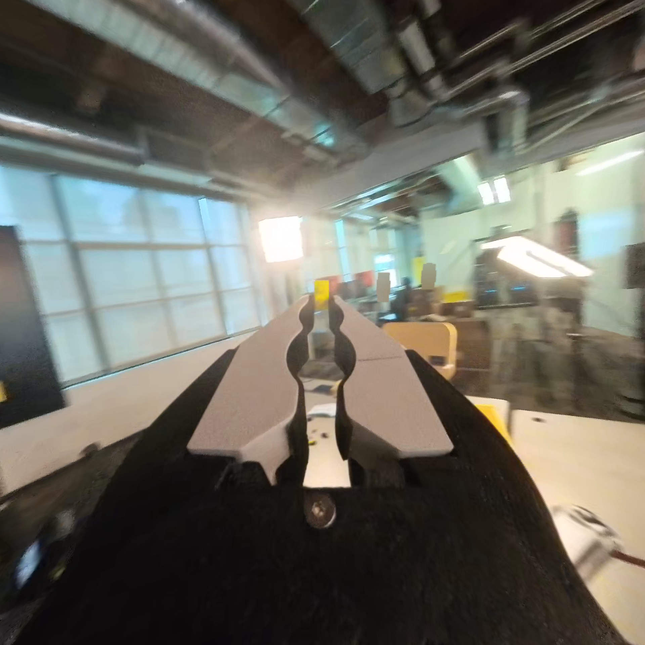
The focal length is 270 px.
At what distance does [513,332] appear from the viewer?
4574 mm

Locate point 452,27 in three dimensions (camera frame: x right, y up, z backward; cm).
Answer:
(111.8, 254.4, -233.0)

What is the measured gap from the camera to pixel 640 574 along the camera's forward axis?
522 millimetres

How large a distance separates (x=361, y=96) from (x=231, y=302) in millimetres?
3044

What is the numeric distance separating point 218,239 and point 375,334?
4.44 m

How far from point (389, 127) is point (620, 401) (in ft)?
11.48

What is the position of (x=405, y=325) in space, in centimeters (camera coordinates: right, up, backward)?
(37.4, -1.3, -121.4)

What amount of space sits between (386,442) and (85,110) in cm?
354.8

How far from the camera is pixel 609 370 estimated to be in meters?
2.72

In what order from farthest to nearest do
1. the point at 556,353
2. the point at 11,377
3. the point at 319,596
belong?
the point at 556,353 > the point at 11,377 > the point at 319,596

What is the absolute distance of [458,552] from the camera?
0.04m

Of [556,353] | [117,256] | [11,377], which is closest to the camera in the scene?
[11,377]

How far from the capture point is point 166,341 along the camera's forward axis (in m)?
3.38

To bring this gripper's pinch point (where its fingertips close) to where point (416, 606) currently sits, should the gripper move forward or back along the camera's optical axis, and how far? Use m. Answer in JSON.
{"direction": "back", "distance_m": 0.114}

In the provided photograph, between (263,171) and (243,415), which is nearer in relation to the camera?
(243,415)

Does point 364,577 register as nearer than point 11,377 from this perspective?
Yes

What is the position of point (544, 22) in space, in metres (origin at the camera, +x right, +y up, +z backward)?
(1.815, 2.449, -2.210)

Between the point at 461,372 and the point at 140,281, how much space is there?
3.96 m

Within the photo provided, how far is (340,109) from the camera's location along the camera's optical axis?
102.51 inches

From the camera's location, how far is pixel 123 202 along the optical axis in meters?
3.07

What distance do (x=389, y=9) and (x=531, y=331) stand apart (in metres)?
4.54

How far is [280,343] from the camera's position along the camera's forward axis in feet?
0.32

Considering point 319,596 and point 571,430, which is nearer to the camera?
point 319,596

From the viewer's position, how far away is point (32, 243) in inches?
97.15

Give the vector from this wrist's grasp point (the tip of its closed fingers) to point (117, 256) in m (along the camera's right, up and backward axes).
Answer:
(-2.276, 0.717, -2.855)

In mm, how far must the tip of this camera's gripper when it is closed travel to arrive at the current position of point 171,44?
2089

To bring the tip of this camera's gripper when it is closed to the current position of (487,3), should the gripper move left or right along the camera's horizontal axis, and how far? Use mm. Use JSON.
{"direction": "right", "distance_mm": 1356}
